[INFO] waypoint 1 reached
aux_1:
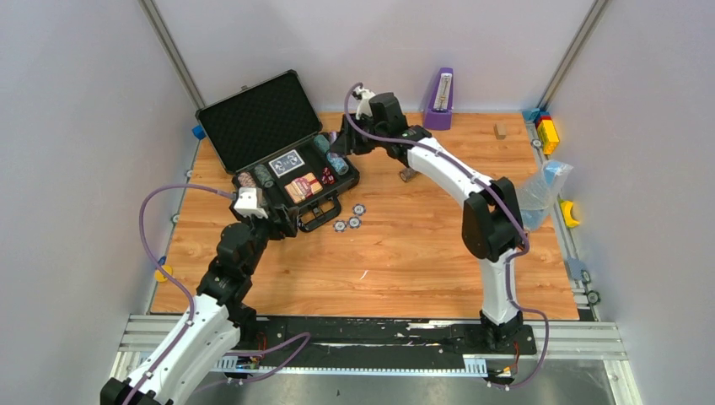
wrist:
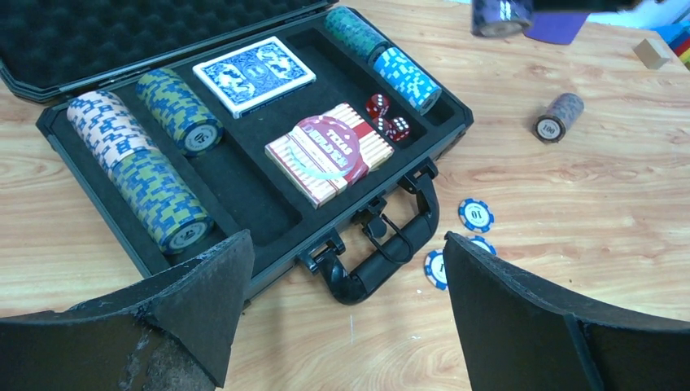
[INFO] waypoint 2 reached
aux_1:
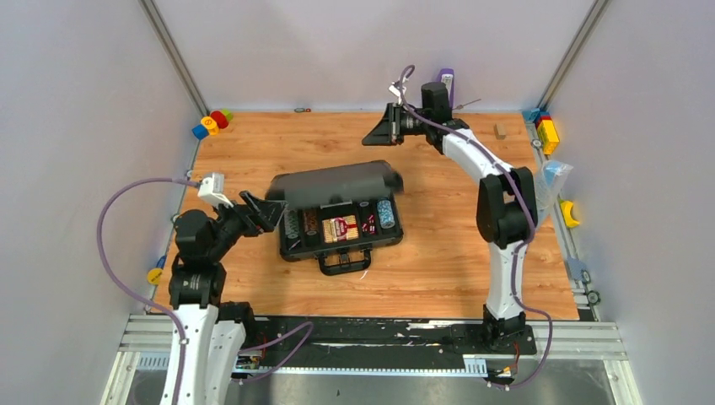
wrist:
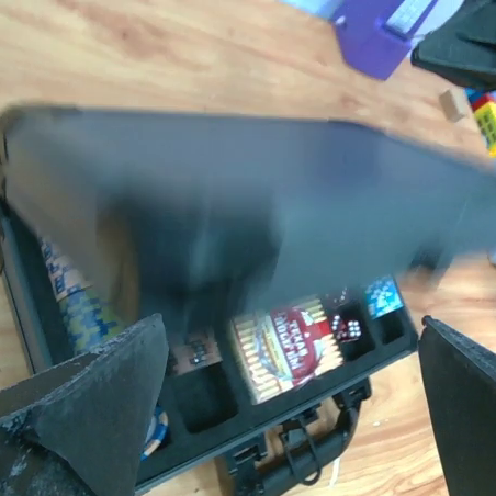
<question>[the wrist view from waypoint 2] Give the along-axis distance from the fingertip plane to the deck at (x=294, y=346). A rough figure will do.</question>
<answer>102 mm</answer>
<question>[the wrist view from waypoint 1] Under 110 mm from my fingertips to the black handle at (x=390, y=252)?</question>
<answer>no</answer>
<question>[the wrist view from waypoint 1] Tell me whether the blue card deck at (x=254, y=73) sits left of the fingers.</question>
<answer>yes</answer>
